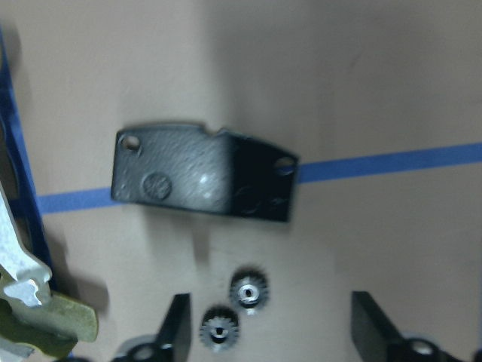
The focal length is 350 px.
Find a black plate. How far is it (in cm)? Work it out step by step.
Pixel: (204, 172)
Edge pixels: (115, 156), (296, 180)
Size in the image = sqrt((296 - 115)**2 + (180 - 156)**2) = 183 px
True size ~ 8.7 cm
Distance from the camera = focal length * true size / size in the image = 350 * 8.7 / 183 = 16.6 cm
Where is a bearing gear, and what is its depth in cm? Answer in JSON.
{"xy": [248, 288], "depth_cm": 18.8}
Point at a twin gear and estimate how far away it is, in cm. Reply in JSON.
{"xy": [219, 329], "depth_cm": 19.1}
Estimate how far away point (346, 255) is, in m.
0.186
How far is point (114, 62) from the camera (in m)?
0.167
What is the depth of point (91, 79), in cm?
16.9
